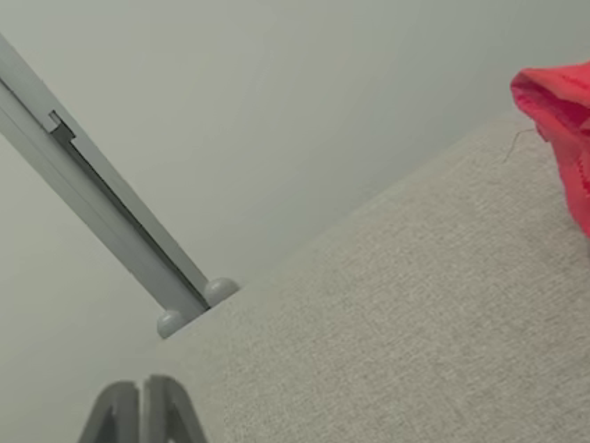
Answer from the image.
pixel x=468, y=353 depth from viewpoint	29.8 centimetres.
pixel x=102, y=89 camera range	72.3 centimetres.
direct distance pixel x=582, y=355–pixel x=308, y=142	54.4 centimetres.
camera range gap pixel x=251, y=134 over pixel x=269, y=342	37.9 centimetres.
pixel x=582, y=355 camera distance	26.8 centimetres.
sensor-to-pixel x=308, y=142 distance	78.8 centimetres.
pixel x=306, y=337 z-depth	37.2 centimetres.
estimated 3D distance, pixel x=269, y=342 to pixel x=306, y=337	3.0 centimetres.
